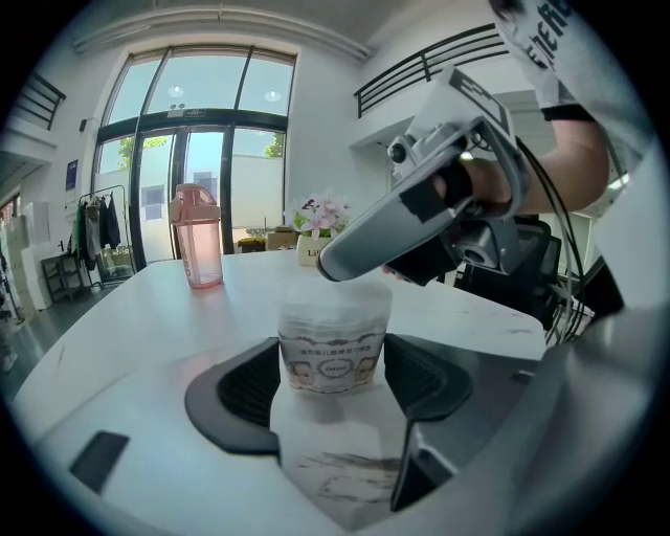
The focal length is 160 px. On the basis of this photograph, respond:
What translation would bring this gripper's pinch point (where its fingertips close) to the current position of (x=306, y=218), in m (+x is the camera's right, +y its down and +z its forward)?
(-0.067, -0.153, 0.227)

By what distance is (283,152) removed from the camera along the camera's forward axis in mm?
2298

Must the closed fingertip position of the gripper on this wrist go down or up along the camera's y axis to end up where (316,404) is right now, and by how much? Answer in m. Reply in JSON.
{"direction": "down", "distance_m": 0.052}

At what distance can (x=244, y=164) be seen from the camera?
6.813 ft

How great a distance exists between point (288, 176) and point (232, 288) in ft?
8.14

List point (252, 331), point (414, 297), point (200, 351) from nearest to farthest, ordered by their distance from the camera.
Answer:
point (200, 351)
point (252, 331)
point (414, 297)

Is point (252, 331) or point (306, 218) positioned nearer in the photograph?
point (252, 331)

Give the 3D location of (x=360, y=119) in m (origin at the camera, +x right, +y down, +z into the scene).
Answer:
(0.494, -2.565, 2.218)

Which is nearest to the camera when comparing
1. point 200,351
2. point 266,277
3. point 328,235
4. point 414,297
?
point 200,351

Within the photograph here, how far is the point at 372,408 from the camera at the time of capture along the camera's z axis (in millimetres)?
91

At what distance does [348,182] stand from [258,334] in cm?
307.8

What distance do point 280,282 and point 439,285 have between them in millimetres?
345

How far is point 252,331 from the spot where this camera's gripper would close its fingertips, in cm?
12.7

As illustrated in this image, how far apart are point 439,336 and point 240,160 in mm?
2992

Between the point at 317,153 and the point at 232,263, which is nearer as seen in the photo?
the point at 232,263

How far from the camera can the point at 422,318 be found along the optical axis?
0.20 metres

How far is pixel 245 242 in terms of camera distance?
6.835ft

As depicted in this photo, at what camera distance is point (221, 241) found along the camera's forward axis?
7.182 ft

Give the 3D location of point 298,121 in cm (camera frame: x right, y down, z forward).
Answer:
(-55.8, -232.7, 204.8)

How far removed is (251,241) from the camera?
6.953ft

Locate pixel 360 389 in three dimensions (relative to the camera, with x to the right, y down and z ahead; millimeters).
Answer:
(22, 103, 107)

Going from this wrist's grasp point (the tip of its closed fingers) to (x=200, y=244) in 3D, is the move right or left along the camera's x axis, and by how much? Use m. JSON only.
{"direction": "left", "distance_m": 0.243}

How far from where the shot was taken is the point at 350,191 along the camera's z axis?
9.302ft

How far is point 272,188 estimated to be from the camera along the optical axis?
2393 millimetres

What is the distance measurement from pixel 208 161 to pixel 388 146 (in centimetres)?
340.9

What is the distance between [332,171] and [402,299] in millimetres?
2867

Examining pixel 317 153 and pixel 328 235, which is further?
pixel 317 153
